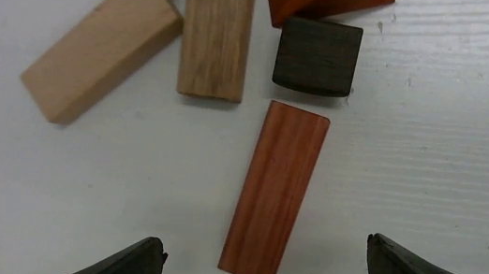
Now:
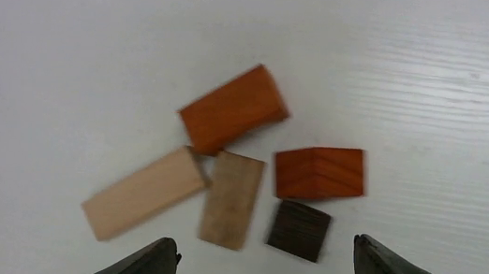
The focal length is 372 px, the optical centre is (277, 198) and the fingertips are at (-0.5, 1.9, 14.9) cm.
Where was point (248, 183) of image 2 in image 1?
[237, 2]
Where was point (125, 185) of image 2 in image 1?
[74, 39]
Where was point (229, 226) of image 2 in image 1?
[219, 68]
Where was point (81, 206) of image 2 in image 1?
[21, 78]
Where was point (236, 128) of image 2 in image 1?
out of view
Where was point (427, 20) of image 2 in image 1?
out of view
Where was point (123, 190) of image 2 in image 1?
[72, 46]
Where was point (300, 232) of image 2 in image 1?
[318, 58]
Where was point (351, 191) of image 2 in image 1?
out of view
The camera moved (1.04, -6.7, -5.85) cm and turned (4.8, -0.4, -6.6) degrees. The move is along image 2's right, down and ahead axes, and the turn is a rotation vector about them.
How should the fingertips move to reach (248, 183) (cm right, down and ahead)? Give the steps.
Same point in image 1: (237, 2)
Lens distortion: small
Without the rotation = (237, 2) rotated by (-4.8, 0.4, 6.6) degrees = (261, 37)
Parallax in y = 37 - 183 = -146 px
Pixels from centre = 37 - 198 = -161 px
Depth = (focal length × move down - pixels from centre × move ahead) / parallax = (372 × (-6.7) - (-161) × (-5.85)) / (-146) = (-2492.4 - 941.85) / (-146) = -3434.25 / (-146) = 23.5 cm
Right of the camera = (x - centre x) × depth / focal length = (248 - 277) × 23.5 / 372 = -1.8 cm
Down from the camera = (y - centre y) × depth / focal length = (183 - 198) × 23.5 / 372 = -0.9 cm
Offset = (right, down, depth) - fingertips = (-1.8, -0.9, 23.5) - (-0.5, 1.9, 14.9) = (-1.3, -2.8, 8.6) cm
Between the fingers? no
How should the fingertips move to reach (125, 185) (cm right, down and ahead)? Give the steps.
Same point in image 1: (74, 39)
Lens distortion: small
Without the rotation = (74, 39) rotated by (-4.8, 0.4, 6.6) degrees = (101, 54)
Parallax in y = 54 - 185 = -131 px
Pixels from centre = 54 - 198 = -144 px
Depth = (focal length × move down - pixels from centre × move ahead) / parallax = (372 × (-6.7) - (-144) × (-5.85)) / (-131) = (-2492.4 - 842.4) / (-131) = -3334.8 / (-131) = 25.5 cm
Right of the camera = (x - centre x) × depth / focal length = (125 - 277) × 25.5 / 372 = -10.4 cm
Down from the camera = (y - centre y) × depth / focal length = (185 - 198) × 25.5 / 372 = -0.9 cm
Offset = (right, down, depth) - fingertips = (-10.4, -0.9, 25.5) - (-0.5, 1.9, 14.9) = (-9.9, -2.8, 10.6) cm
Between the fingers? no
